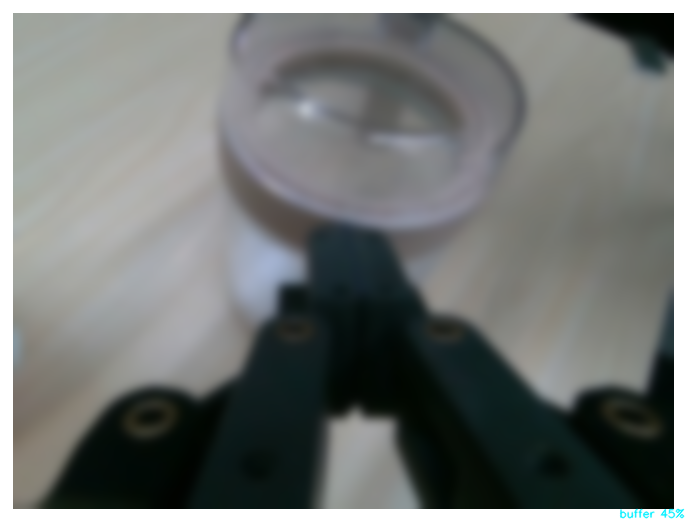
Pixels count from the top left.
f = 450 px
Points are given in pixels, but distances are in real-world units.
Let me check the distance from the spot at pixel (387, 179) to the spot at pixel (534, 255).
15.9 centimeters
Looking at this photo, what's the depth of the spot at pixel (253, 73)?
12.2 centimeters
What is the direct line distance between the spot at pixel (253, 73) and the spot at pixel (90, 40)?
21.0 centimeters
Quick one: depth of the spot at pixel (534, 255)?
23.7 centimeters
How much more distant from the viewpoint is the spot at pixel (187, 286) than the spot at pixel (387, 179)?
8.5 centimeters
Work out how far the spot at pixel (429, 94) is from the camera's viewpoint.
14.4 centimeters
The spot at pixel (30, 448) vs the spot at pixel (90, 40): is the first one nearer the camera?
Yes
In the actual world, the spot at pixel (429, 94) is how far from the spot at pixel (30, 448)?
17.9 centimeters
